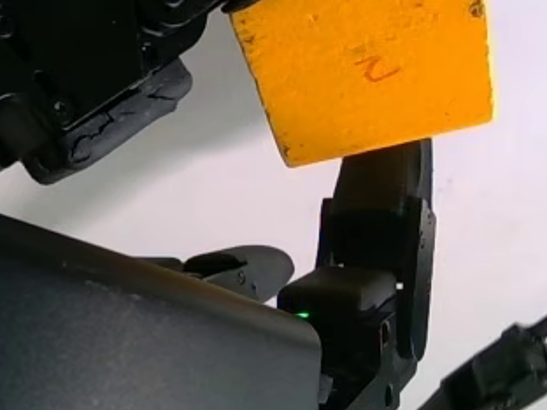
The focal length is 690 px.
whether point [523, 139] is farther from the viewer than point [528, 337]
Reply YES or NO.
YES
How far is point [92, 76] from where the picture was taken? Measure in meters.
That's 0.083 m.
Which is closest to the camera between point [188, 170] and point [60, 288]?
Should be point [60, 288].
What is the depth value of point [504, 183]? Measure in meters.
It's about 0.411 m away.
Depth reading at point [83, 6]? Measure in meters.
The depth is 0.082 m.
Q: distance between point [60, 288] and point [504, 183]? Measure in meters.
They're about 0.380 m apart.
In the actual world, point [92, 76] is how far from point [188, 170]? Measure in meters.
Just about 0.314 m.
